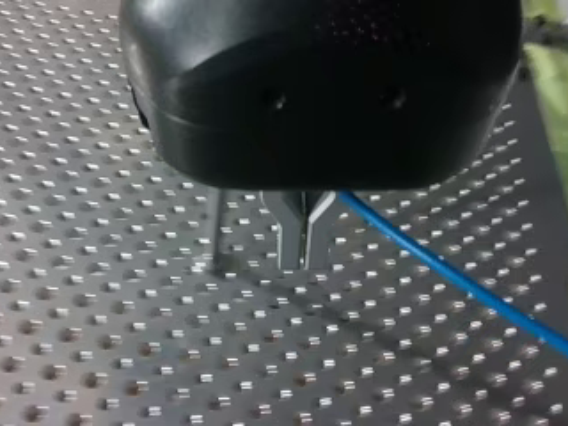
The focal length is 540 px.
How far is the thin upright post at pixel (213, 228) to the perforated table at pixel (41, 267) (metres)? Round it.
It's about 0.10 metres.
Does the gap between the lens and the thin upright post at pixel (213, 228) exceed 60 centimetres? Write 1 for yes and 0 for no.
0
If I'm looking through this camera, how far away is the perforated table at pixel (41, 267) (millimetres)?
Estimated at 288 millimetres.
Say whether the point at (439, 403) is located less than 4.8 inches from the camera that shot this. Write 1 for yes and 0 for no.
0
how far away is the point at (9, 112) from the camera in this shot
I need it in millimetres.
Close to 356 millimetres.
